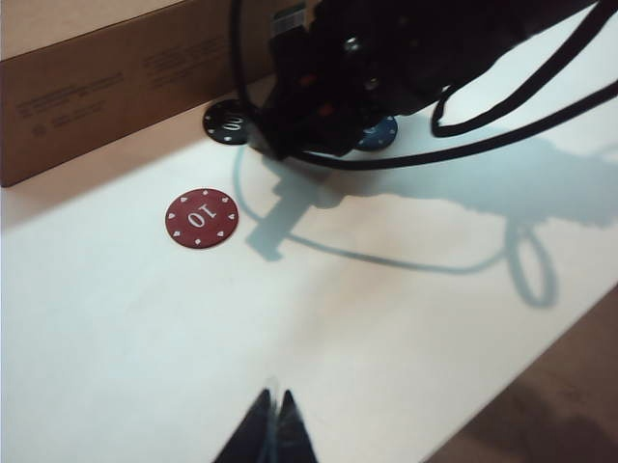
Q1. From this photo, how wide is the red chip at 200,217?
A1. 0.039 m

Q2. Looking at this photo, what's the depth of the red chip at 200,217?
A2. 0.238 m

